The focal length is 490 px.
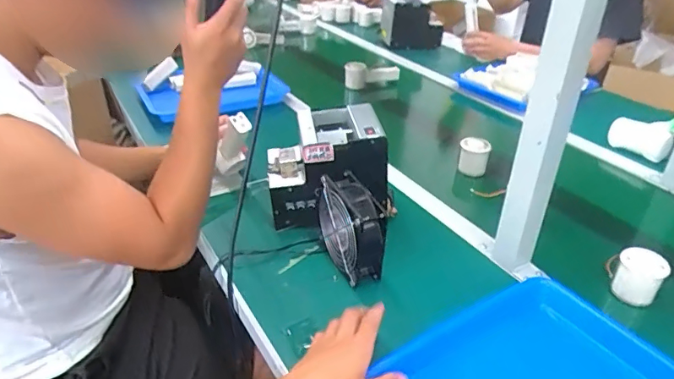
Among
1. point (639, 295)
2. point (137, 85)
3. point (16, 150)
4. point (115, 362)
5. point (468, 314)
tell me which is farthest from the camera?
point (137, 85)

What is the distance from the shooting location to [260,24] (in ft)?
7.48

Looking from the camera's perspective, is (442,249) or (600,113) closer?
(442,249)

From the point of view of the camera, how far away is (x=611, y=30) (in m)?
1.38

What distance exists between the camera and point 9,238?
577mm

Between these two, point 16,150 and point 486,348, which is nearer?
point 16,150

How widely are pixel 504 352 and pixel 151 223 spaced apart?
461 millimetres

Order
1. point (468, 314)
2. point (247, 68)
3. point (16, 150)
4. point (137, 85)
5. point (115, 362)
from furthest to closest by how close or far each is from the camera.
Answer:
point (247, 68)
point (137, 85)
point (115, 362)
point (468, 314)
point (16, 150)

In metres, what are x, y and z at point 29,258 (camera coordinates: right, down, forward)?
(-0.384, 0.086, 0.616)

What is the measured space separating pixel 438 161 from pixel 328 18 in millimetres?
683

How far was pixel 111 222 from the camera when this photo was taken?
1.851 feet

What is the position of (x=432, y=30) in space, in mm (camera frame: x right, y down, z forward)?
(305, -511, 1584)

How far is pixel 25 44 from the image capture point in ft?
1.87

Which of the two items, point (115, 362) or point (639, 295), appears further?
point (115, 362)

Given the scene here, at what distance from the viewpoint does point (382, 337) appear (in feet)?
2.05

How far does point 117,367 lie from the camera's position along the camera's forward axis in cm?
84.9

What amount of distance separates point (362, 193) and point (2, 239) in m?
0.44

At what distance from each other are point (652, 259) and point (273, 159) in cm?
55.5

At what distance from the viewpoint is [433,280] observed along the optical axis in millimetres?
740

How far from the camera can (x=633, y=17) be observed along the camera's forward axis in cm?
138.8

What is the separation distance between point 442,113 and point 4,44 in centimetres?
133.3

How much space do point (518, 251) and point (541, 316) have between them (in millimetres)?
105

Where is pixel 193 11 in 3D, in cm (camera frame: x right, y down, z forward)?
(-20.6, -25.6, 71.0)
